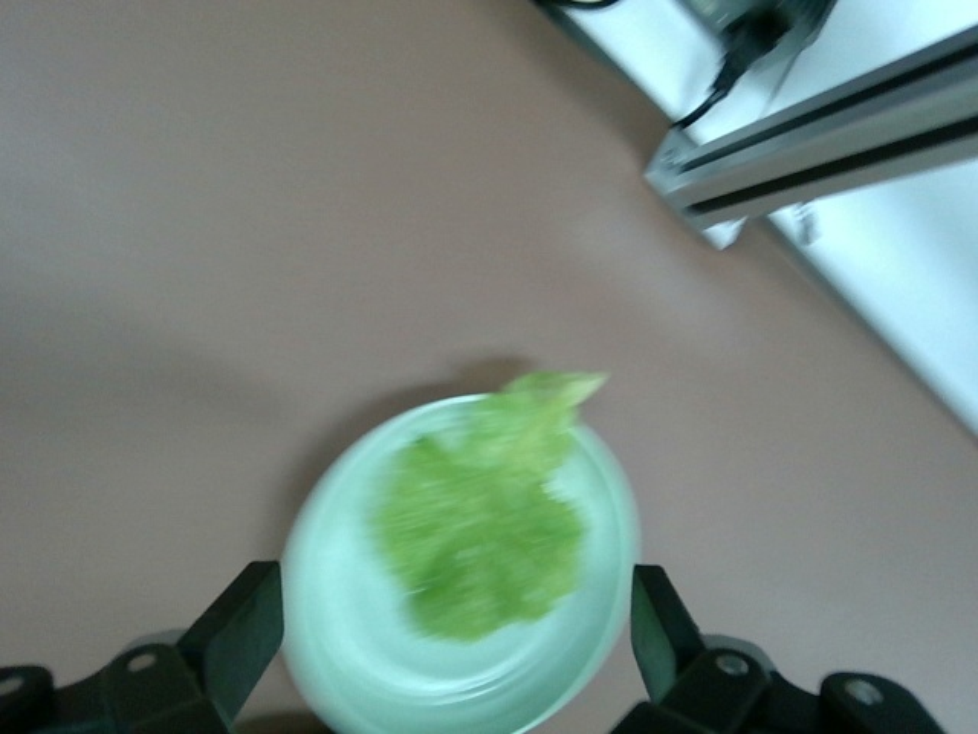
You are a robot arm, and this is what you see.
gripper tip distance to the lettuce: 165 millimeters
